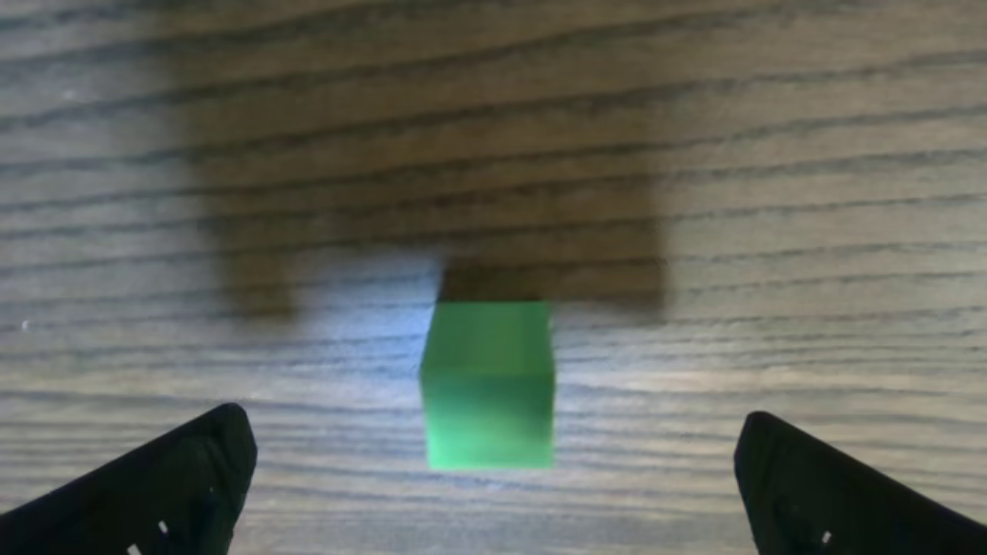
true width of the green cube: 26 mm
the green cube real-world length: 37 mm
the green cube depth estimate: 97 mm
